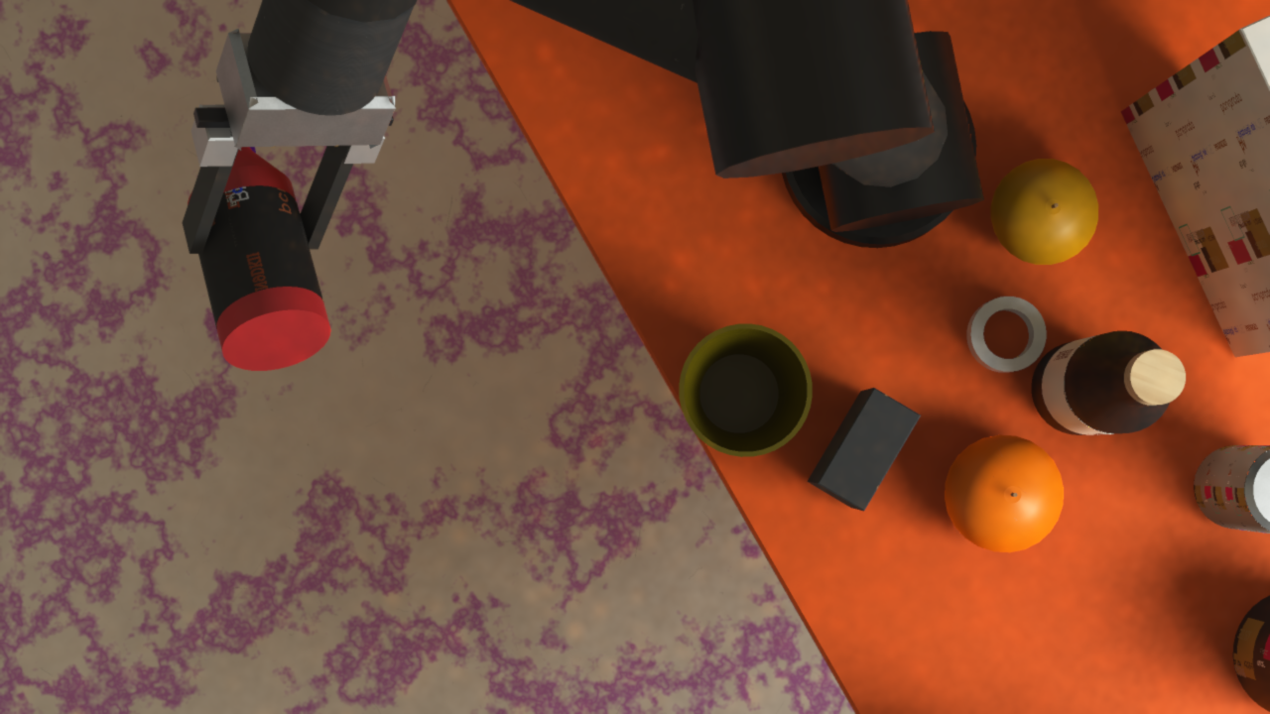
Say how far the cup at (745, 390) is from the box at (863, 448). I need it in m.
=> 0.11 metres
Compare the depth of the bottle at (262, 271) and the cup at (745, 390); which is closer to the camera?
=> the bottle
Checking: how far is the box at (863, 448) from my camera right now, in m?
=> 1.43 metres
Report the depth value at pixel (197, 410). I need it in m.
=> 2.43 metres
